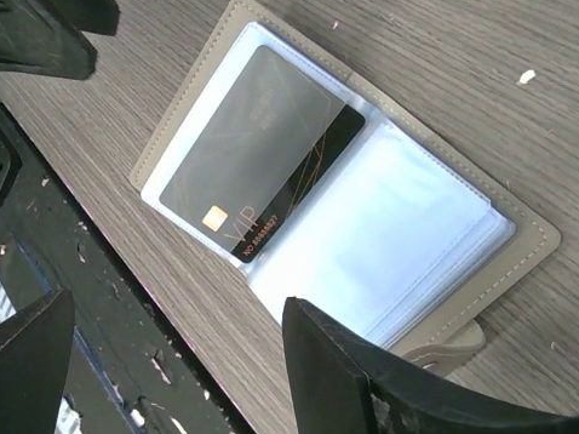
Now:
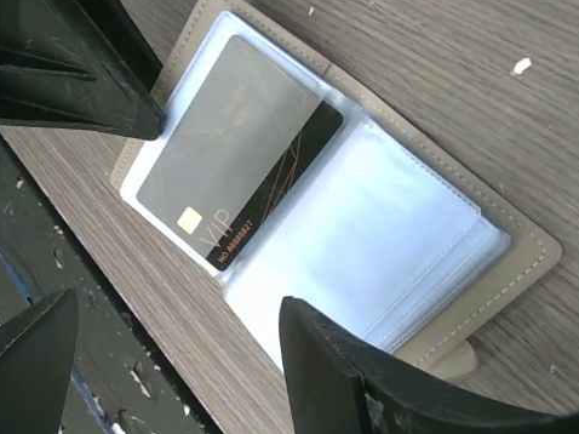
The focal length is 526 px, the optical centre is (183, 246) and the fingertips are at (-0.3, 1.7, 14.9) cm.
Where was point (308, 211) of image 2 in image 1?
[331, 206]
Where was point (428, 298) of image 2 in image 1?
[441, 281]
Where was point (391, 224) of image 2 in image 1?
[409, 217]
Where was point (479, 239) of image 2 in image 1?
[488, 227]
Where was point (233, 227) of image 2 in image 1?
[258, 222]
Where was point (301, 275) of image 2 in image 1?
[324, 264]
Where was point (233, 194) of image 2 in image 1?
[258, 192]
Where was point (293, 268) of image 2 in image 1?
[318, 258]
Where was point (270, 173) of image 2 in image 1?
[295, 172]
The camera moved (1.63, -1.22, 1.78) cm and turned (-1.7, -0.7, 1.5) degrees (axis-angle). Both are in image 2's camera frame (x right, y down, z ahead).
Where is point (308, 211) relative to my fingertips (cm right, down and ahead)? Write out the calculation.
Match in image 1: (331, 206)
Lens distortion: small
Without the rotation = (331, 206) rotated by (1.7, 0.7, -1.5) degrees = (337, 186)
Parallax in x = 337 − 308 = 29 px
Pixels from centre = 337 − 183 = 154 px
Depth = (focal length × move right − pixels from centre × move ahead) ÷ parallax = (526 × 1.63 − 154 × 1.78) ÷ 29 = (857.38 − 274.12) ÷ 29 = 583.26 ÷ 29 = 20.1 cm
Right of the camera = (x − centre x) × depth ÷ focal length = (308 − 183) × 20.1 ÷ 526 = 4.8 cm
Down from the camera = (y − centre y) × depth ÷ focal length = (211 − 246) × 20.1 ÷ 526 = -1.3 cm
From the fingertips = (right, down, depth) − fingertips = (4.8, -1.3, 20.1) − (-0.3, 1.7, 14.9) = (5.1, -3.0, 5.2) cm
Between the fingers? no
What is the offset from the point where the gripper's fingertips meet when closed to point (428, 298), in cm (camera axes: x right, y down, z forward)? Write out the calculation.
Match in image 1: (441, 281)
Lens distortion: small
Without the rotation = (441, 281) rotated by (1.7, 0.7, -1.5) degrees = (449, 259)
Parallax in y = 259 − 298 = -39 px
Pixels from centre = 259 − 246 = 13 px
Depth = (focal length × move down − pixels from centre × move ahead) ÷ parallax = (526 × (-1.22) − 13 × 1.78) ÷ (-39) = (-641.72 − 23.14) ÷ (-39) = -664.86 ÷ (-39) = 17.0 cm
Right of the camera = (x − centre x) × depth ÷ focal length = (428 − 183) × 17.0 ÷ 526 = 7.9 cm
Down from the camera = (y − centre y) × depth ÷ focal length = (298 − 246) × 17.0 ÷ 526 = 1.7 cm
From the fingertips = (right, down, depth) − fingertips = (7.9, 1.7, 17.0) − (-0.3, 1.7, 14.9) = (8.2, 0.0, 2.1) cm
Between the fingers? no
